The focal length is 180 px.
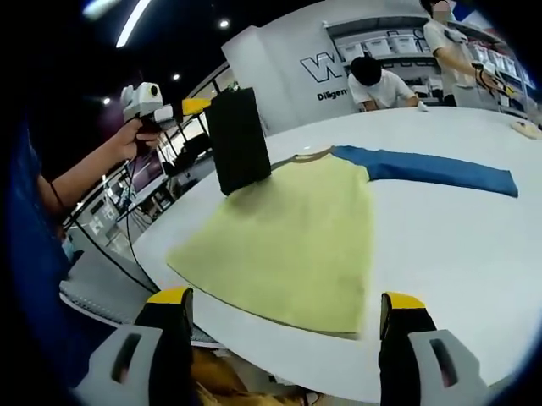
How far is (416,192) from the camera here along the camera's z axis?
206 millimetres

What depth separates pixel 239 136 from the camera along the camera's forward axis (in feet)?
0.983

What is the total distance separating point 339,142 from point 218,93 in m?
4.083

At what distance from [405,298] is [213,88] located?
15.097ft

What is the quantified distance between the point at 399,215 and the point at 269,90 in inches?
112.71

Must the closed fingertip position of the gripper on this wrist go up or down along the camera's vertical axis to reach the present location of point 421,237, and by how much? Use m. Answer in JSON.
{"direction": "up", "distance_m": 0.027}

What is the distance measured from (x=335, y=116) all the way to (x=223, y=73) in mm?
2694

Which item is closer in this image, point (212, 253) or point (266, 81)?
point (212, 253)

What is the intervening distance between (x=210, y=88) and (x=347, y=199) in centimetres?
452.8

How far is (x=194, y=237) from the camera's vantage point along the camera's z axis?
1.167 feet

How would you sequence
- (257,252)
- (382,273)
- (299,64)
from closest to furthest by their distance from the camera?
(382,273)
(257,252)
(299,64)

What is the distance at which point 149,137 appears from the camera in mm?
251

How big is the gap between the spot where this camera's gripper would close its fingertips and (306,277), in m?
0.052

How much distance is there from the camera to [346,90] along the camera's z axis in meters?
2.067

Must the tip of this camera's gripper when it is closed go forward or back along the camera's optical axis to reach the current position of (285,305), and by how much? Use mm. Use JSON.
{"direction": "forward", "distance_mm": 27}

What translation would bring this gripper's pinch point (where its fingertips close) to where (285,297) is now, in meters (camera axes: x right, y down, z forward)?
(-0.007, 0.030, 0.036)

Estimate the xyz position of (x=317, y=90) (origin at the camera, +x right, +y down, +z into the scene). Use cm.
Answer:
(55.0, -186.2, 225.3)

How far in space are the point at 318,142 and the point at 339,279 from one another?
0.553 m

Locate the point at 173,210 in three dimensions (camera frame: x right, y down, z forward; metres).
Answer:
(-0.457, -0.005, 0.661)

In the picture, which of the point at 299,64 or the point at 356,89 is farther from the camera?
the point at 299,64

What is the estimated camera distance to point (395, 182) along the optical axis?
0.245 meters

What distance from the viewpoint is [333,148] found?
0.446 m

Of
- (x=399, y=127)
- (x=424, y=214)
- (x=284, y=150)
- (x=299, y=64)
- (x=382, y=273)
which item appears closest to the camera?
(x=382, y=273)

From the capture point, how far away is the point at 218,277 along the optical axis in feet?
0.736

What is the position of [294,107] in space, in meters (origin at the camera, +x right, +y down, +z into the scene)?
(0.204, -1.619, 2.464)

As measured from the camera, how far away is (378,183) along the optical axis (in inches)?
10.26

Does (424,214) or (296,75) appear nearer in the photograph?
(424,214)
